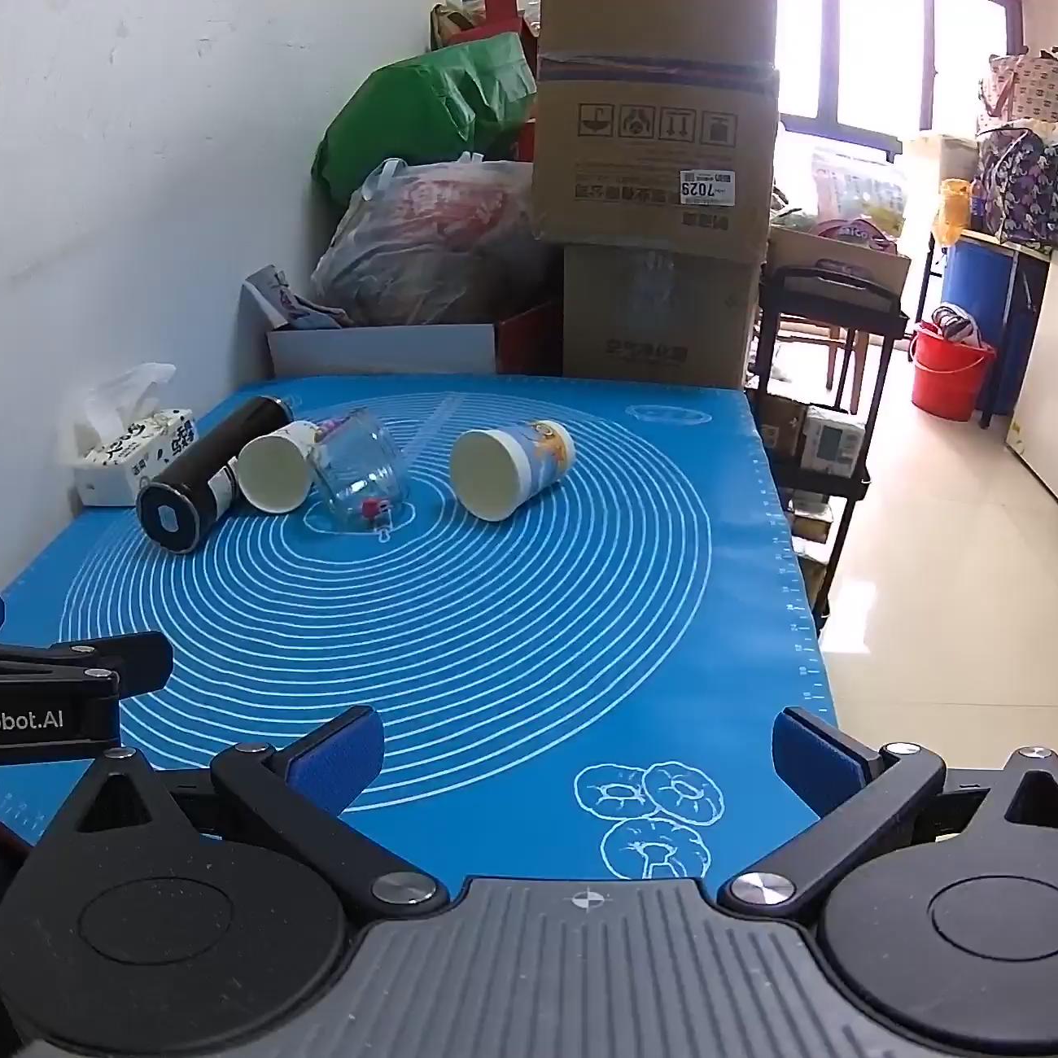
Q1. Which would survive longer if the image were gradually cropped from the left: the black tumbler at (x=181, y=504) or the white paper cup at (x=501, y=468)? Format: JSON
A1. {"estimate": "the white paper cup"}

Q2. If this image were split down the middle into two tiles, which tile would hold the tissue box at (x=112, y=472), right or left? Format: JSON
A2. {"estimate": "left"}

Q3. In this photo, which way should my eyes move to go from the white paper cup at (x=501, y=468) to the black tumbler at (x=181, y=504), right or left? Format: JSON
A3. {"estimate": "left"}

